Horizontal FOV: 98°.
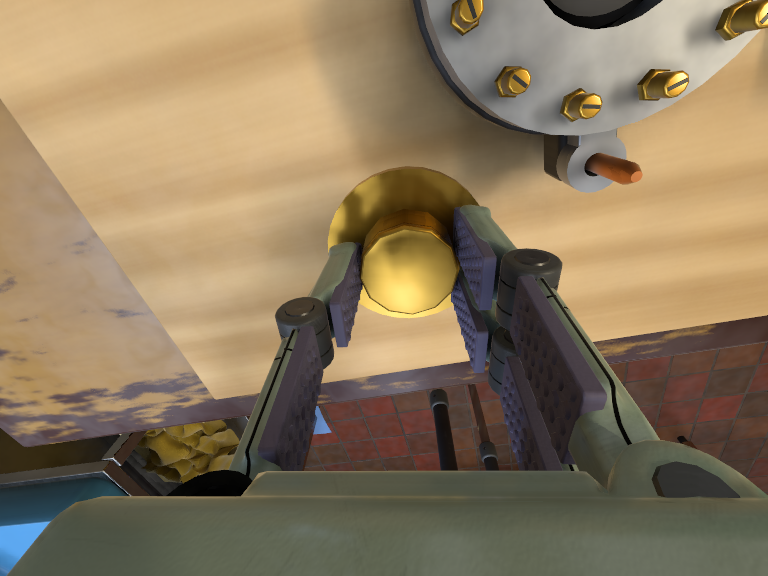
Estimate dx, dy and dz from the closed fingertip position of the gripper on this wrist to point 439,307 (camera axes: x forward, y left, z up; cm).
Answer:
(3.3, -1.8, -1.3)

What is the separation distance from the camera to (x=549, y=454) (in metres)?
0.069

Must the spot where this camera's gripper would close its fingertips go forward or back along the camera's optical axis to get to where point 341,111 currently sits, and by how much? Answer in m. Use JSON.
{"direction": "forward", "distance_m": 0.059}

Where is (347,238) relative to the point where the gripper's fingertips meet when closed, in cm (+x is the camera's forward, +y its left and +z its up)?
(1.7, 2.6, 1.8)

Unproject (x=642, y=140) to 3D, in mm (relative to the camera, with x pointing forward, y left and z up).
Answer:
(191, -148, 84)

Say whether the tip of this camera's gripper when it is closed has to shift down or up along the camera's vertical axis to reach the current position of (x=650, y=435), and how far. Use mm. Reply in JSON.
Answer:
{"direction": "down", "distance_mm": 25}

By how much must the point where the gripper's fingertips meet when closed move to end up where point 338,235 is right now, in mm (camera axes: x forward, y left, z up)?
(17, 30, 20)

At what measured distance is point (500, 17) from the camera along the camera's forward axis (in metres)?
0.119

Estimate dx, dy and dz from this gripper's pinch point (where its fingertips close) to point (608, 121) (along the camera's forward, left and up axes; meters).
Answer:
(0.004, -0.081, 0.063)

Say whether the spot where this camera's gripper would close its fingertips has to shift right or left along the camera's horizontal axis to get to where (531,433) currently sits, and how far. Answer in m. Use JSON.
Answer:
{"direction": "right", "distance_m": 0.023}

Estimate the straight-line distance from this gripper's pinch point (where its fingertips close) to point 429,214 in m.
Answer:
0.030

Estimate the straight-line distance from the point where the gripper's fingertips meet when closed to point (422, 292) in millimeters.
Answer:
10

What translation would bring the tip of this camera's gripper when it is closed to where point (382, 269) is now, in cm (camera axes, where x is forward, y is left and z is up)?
(0.1, 1.0, 0.4)

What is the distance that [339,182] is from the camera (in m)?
0.209

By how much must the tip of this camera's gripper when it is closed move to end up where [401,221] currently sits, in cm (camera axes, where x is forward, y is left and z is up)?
(-0.3, 0.3, 2.2)

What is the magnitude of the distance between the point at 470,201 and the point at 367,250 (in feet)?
0.157

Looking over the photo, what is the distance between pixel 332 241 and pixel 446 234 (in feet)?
0.165

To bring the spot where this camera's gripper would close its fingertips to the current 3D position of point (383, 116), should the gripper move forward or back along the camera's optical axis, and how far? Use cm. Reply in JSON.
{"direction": "forward", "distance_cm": 6.0}

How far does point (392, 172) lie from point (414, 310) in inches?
2.23

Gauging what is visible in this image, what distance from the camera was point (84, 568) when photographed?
32mm
